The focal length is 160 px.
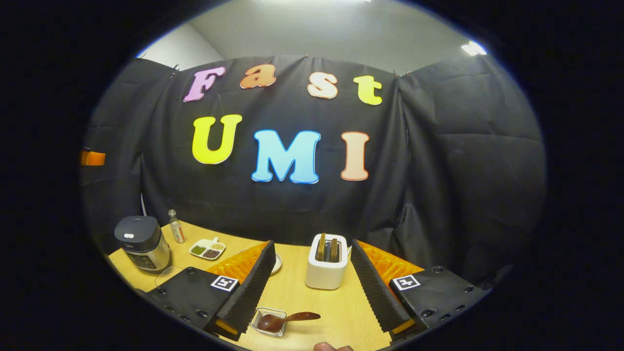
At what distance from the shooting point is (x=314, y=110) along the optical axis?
0.784m

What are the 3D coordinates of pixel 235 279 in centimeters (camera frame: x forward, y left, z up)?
(6.5, 4.6, -6.7)

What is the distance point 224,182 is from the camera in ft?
2.409

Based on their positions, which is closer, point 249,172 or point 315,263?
point 315,263

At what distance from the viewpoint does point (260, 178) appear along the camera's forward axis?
760mm

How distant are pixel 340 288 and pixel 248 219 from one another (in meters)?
0.591

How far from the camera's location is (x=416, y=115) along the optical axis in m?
0.744

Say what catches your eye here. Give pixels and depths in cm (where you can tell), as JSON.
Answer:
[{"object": "wooden spoon", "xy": [288, 320]}, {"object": "wooden table", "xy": [297, 292], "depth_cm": 38.3}, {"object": "cooker", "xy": [141, 241]}, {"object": "small bottle", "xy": [176, 226]}, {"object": "white toaster", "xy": [328, 261], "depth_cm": 39.6}, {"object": "wire chopstick holder", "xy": [266, 322]}]

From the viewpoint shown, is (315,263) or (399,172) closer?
(315,263)

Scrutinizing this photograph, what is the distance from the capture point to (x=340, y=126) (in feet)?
2.660

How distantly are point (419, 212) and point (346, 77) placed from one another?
3.396ft

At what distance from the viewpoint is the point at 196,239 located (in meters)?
0.579

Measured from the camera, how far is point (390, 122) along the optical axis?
0.842 meters

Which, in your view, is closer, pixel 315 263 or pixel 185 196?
pixel 315 263

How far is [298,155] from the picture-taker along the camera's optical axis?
783 mm

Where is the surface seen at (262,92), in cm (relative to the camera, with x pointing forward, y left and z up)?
(73.1, 29.1, 55.9)

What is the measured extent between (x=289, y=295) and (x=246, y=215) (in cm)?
52.2

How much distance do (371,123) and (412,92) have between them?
453 millimetres
